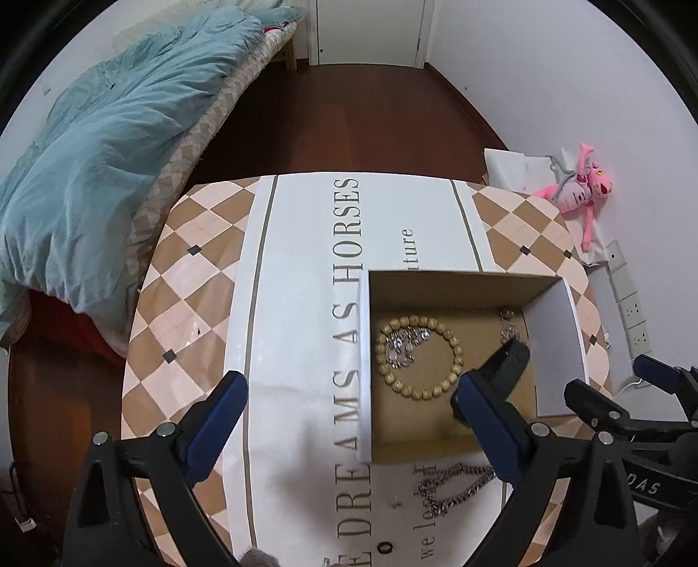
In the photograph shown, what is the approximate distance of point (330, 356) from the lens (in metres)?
0.221

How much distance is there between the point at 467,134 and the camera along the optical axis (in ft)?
3.708

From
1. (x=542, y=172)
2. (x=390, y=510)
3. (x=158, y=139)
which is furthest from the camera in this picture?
(x=542, y=172)

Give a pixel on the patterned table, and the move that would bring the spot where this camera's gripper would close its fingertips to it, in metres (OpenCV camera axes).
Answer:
(183,279), offset (-0.177, -0.053, 0.115)

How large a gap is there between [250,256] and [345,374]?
0.150m

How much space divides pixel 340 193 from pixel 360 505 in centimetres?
31.5

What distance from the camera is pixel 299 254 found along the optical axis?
0.260 metres

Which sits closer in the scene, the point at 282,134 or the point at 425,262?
the point at 425,262

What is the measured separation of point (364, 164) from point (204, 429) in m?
1.068

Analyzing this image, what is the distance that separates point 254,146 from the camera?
39.92 inches

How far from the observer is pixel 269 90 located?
1.304 metres

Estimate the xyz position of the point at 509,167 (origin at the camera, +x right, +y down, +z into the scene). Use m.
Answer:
(0.532, -0.433, 0.706)

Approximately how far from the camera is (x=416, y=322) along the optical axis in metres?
0.225

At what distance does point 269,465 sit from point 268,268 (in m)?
0.181

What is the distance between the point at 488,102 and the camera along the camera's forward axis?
995 mm

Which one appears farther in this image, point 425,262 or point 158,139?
point 158,139

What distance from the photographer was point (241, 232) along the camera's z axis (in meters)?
0.270

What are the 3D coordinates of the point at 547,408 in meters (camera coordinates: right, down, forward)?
(0.183, 0.104, 0.184)
